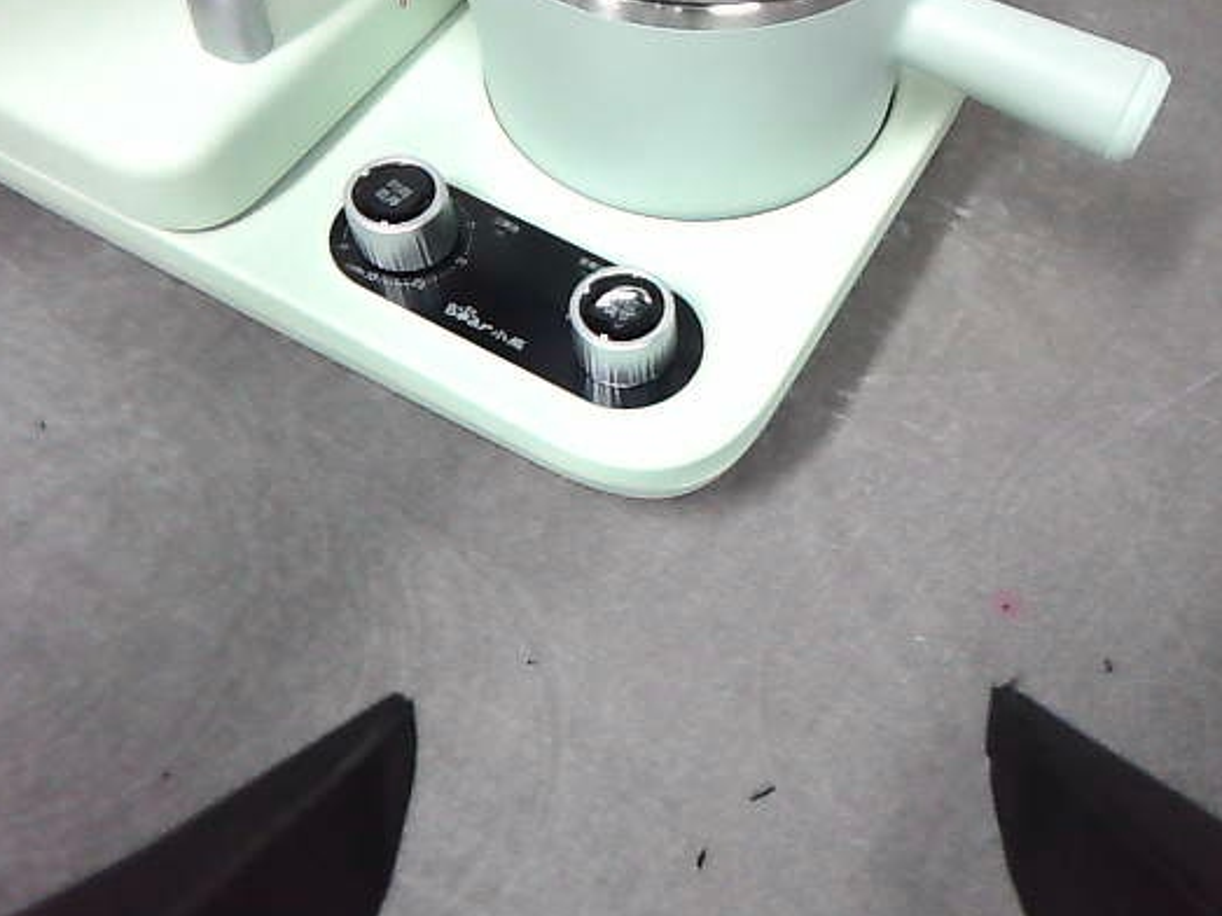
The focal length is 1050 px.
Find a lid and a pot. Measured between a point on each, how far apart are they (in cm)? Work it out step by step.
Lid: pixel (82, 80), depth: about 34.2 cm
Pot: pixel (669, 96), depth: about 31.8 cm
Difference in the image plane: about 19.1 cm
Depth difference = 34.2 - 31.8 = 2.4 cm
Straight-line distance = sqrt(difference in the image plane^2 + depth difference^2) = sqrt(19.1^2 + 2.4^2) = 19.3 cm
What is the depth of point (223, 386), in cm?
39.2
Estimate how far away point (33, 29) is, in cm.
35.2
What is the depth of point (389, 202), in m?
0.337
